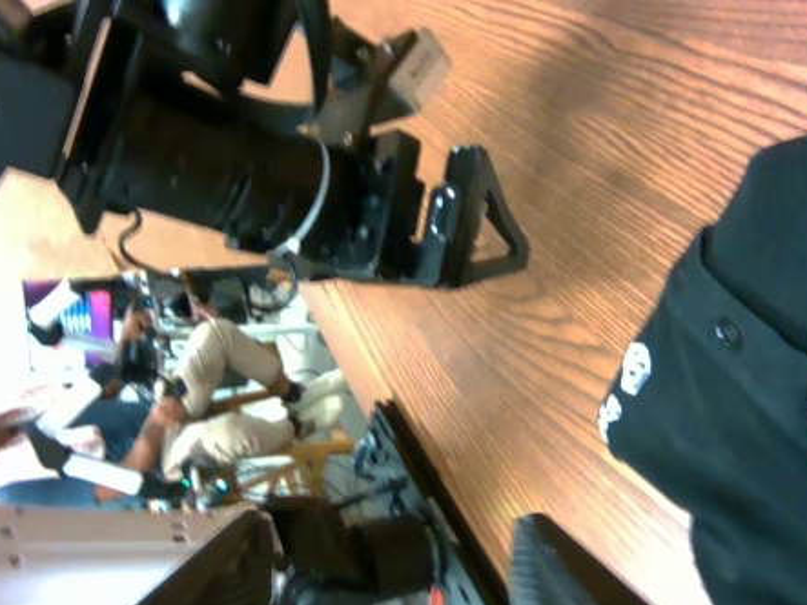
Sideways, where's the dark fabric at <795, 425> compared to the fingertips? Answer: 14.6 cm to the right.
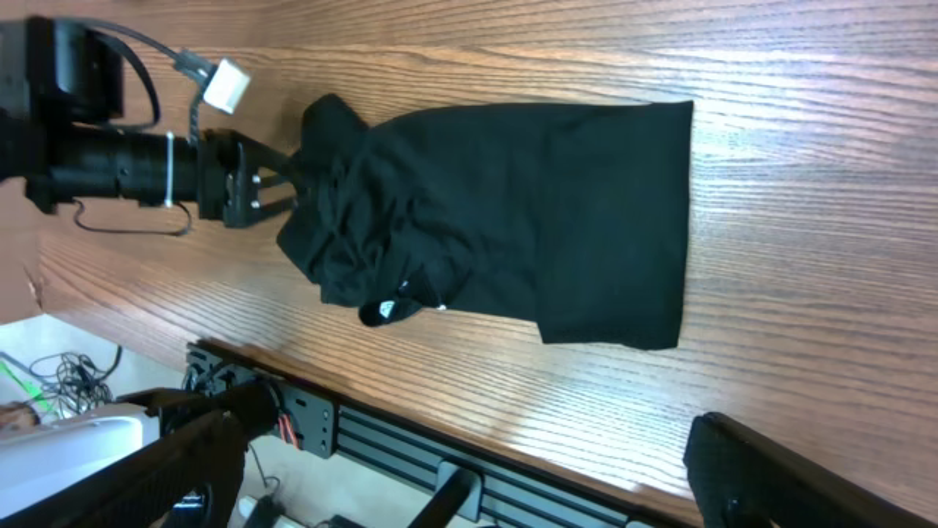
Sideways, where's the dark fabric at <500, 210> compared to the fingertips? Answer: 2.8 cm to the right.
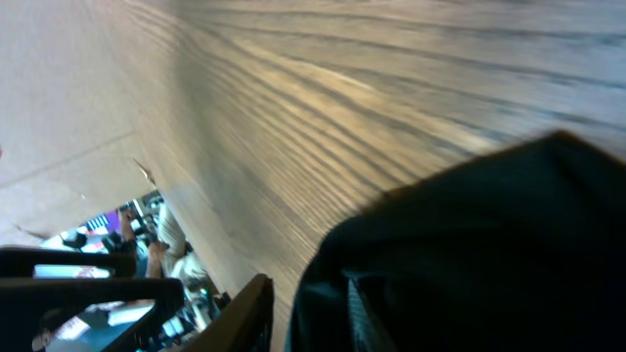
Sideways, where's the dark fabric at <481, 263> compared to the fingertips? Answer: 4.1 cm to the right.
